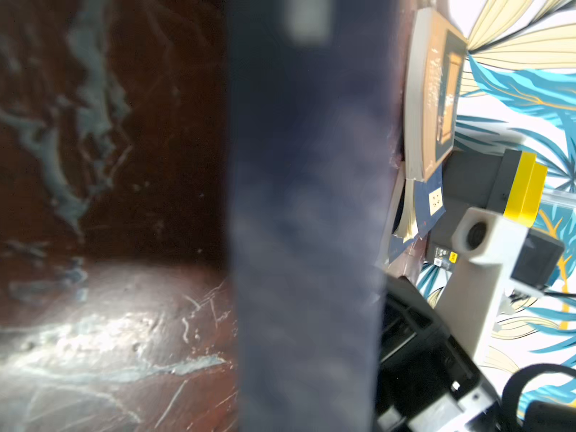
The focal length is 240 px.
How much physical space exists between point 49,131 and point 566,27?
0.498 meters

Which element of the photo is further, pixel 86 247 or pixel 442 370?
pixel 442 370

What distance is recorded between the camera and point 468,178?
49.9cm

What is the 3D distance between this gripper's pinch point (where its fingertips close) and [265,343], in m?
0.056

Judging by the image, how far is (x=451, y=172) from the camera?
53.1 cm

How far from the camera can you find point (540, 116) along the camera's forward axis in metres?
0.423

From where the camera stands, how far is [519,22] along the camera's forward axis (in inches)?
11.39

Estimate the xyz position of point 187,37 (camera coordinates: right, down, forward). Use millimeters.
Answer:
(-33, -56, 83)

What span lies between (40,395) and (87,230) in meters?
0.052

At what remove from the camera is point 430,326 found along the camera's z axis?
0.138 meters

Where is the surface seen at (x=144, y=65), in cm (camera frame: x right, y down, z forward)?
(-4.3, -4.3, 7.7)

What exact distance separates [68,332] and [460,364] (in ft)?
0.589

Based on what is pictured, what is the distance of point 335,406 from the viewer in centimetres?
12.4

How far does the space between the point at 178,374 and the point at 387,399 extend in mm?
116

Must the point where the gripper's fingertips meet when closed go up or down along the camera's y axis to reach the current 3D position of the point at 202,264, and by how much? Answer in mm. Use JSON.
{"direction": "up", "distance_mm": 29}

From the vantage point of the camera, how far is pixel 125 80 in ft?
0.247

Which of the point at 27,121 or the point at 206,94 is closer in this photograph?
the point at 27,121

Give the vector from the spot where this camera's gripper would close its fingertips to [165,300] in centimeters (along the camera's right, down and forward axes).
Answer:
(-5.9, -1.7, 1.1)

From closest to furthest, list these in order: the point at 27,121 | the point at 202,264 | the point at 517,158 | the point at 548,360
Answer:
the point at 27,121 → the point at 202,264 → the point at 517,158 → the point at 548,360

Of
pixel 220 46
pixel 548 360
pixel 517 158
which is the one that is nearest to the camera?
pixel 220 46

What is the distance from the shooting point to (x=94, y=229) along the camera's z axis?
0.266 ft

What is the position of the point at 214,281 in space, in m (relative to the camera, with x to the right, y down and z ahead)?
(-0.036, 0.030, 0.123)

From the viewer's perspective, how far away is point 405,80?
8.93 inches

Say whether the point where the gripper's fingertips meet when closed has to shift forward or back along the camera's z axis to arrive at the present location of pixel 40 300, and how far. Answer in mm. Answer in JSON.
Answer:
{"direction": "back", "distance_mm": 19}

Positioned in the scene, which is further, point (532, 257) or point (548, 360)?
point (548, 360)

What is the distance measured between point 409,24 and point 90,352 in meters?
0.290
